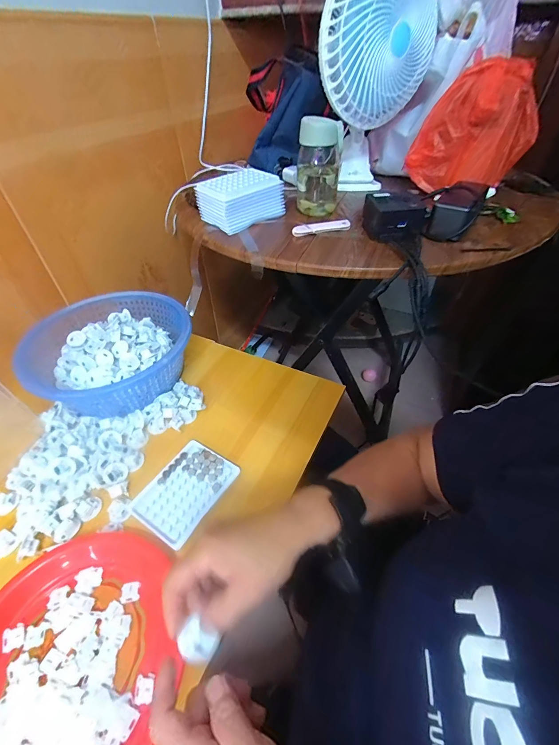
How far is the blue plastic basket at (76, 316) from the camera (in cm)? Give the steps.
Edges: (12, 366), (192, 331)
Actual span ≈ 33.2 cm
Span in the image = sqrt((192 - 12)^2 + (366 - 331)^2) = 183 px
Focal length ≈ 330 px
Depth = focal length * actual span / span in the image = 330 * 33.2 / 183 = 59.9 cm
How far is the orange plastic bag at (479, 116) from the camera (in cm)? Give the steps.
Edges: (532, 61), (421, 190)
Actual span ≈ 29.1 cm
Span in the image = sqrt((532 - 421)^2 + (190 - 61)^2) = 170 px
Depth = focal length * actual span / span in the image = 330 * 29.1 / 170 = 56.5 cm
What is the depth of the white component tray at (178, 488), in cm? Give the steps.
Edges: (213, 451), (150, 532)
Actual span ≈ 14.4 cm
Span in the image = sqrt((213 - 150)^2 + (532 - 451)^2) = 103 px
Depth = focal length * actual span / span in the image = 330 * 14.4 / 103 = 46.1 cm
